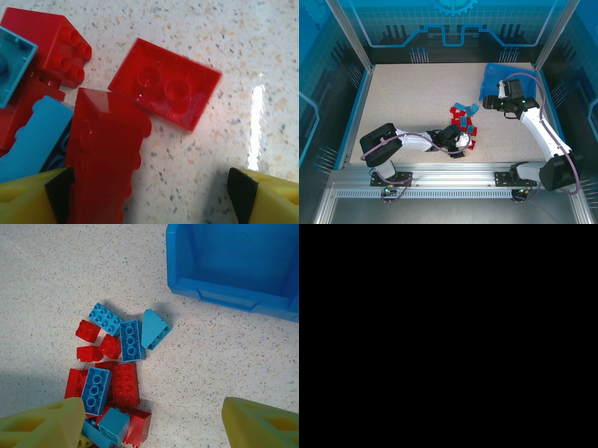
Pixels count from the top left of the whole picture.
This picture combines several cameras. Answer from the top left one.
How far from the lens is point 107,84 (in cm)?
11.8

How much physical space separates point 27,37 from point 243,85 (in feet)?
0.403

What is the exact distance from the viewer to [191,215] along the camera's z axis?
9.6 centimetres

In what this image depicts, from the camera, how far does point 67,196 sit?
8.7 cm

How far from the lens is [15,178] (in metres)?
0.082

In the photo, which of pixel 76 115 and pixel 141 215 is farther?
pixel 141 215

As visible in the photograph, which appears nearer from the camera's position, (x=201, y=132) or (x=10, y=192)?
(x=10, y=192)

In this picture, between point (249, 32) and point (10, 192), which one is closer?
point (10, 192)

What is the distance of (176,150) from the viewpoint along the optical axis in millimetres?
104

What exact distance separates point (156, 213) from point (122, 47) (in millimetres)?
104

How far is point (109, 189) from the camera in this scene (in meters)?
0.065

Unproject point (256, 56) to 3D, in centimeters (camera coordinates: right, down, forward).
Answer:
(6.4, -3.3, 10.7)

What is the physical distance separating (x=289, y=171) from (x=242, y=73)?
5.8 centimetres

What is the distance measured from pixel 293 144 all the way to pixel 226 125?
0.035 meters

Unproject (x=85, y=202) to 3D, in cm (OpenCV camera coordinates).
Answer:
(-2.3, 3.2, 6.4)

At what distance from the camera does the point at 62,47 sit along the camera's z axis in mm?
100

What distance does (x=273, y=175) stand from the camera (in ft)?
0.309
